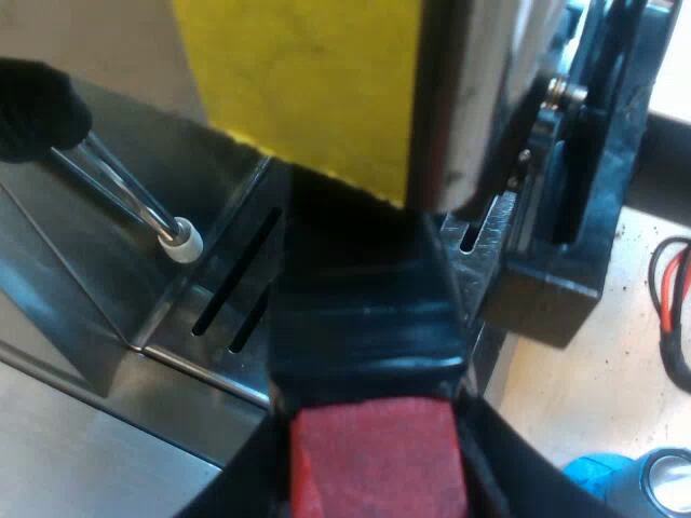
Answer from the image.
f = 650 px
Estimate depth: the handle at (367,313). It's about 84 millimeters away.
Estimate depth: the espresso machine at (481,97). It's about 62 millimeters away.
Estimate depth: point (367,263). It's about 88 millimeters away.
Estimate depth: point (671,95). It's about 392 millimeters away.
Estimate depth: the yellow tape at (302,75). It's about 66 millimeters away.
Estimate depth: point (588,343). It's about 310 millimeters away.
